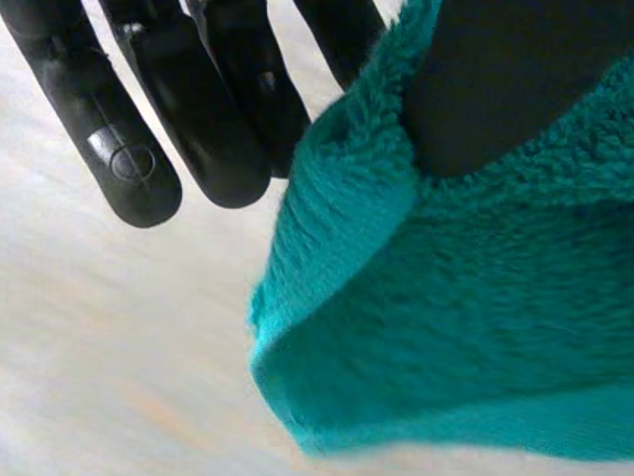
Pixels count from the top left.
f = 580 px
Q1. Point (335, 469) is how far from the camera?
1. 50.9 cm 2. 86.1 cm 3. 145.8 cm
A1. 1

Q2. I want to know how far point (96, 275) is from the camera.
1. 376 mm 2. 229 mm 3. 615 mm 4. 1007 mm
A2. 3

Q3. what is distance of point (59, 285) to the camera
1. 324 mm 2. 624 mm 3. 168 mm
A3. 2

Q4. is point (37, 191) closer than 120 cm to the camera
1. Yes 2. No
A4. 1

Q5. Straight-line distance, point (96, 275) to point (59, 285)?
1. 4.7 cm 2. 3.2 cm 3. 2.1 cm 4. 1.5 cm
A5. 1

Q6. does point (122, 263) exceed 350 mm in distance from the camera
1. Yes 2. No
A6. 1

